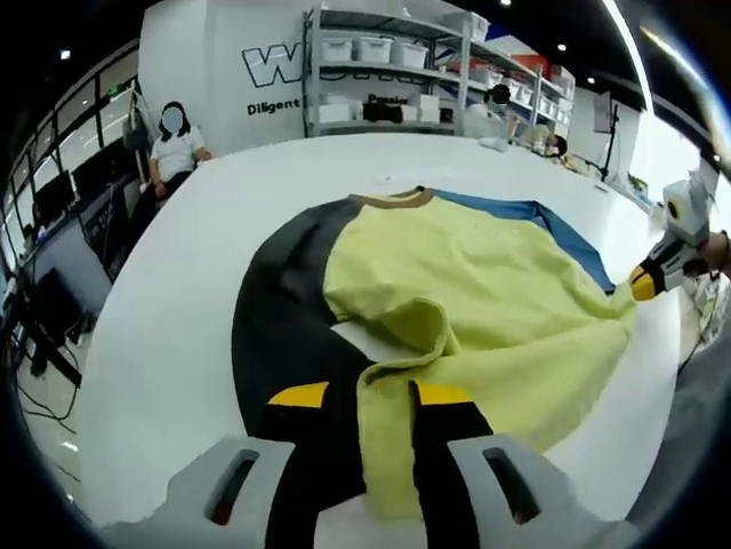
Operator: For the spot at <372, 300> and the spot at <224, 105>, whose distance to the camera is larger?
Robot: spot at <224, 105>
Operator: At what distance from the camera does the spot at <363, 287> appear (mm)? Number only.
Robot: 184
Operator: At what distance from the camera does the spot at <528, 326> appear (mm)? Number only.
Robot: 172
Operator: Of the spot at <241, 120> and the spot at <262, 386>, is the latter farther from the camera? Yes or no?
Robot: No
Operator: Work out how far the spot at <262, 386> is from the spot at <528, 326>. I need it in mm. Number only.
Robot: 205
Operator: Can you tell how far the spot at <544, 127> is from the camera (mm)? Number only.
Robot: 1853
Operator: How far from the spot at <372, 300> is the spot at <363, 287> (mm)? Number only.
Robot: 14
